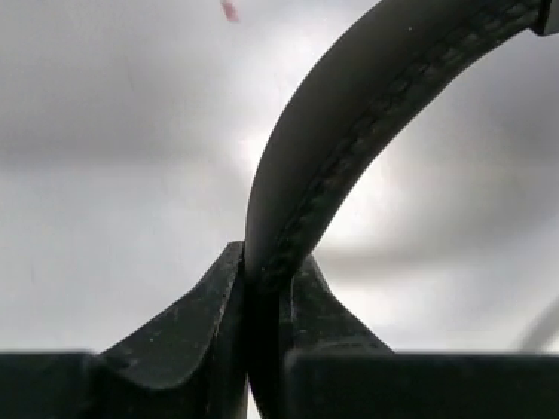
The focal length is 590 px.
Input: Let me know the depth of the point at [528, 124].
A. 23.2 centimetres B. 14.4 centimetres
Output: A. 23.2 centimetres
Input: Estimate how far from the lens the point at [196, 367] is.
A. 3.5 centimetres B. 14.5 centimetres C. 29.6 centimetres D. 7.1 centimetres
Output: D. 7.1 centimetres
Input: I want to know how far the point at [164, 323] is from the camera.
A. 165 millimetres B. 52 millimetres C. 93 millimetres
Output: C. 93 millimetres
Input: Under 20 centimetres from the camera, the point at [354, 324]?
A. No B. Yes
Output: B. Yes
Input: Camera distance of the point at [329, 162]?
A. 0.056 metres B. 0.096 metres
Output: B. 0.096 metres
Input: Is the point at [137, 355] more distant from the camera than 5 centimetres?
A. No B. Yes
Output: B. Yes
